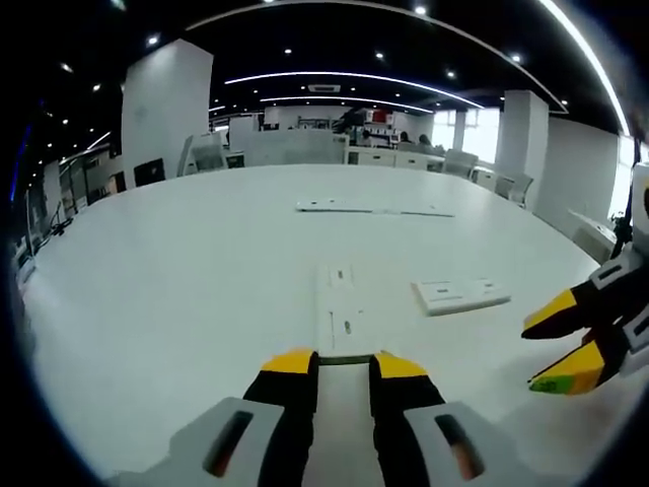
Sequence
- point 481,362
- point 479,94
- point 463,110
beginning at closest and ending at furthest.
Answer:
1. point 481,362
2. point 479,94
3. point 463,110

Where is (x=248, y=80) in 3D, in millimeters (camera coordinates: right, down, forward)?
(-2230, -4241, 3717)

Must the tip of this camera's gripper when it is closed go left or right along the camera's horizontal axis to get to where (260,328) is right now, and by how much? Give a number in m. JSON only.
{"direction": "left", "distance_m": 0.055}

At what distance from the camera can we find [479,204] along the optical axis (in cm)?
49.8

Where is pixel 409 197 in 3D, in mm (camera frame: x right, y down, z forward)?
(161, -125, 463)

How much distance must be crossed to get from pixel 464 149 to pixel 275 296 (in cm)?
652.7

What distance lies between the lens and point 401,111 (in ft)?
17.061

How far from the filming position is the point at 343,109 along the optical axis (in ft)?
17.055

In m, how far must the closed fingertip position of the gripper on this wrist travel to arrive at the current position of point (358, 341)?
0.024

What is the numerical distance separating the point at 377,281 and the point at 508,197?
11.376 ft

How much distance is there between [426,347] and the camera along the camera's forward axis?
13.2cm

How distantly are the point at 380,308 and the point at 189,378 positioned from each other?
153 mm

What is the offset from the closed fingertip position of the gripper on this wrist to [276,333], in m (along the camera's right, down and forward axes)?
(-0.042, 0.007, 0.016)

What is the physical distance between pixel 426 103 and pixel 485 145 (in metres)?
2.290

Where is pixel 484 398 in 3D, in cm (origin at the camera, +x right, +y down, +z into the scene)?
(9.3, 9.3, 9.0)

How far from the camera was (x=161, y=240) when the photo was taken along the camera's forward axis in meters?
0.249

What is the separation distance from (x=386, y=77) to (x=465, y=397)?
5512 millimetres

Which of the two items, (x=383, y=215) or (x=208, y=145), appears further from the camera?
(x=208, y=145)

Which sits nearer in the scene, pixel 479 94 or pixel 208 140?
pixel 208 140

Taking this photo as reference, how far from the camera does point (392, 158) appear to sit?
2151mm

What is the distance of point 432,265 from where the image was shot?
22.4 cm

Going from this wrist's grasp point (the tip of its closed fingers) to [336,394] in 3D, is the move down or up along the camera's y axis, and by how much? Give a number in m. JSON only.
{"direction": "down", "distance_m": 0.031}

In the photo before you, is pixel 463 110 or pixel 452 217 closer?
pixel 452 217

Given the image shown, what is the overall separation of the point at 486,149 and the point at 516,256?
5.642m

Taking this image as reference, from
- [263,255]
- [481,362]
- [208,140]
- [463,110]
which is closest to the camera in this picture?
[481,362]

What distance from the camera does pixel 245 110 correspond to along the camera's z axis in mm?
4812

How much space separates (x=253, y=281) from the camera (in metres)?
0.188
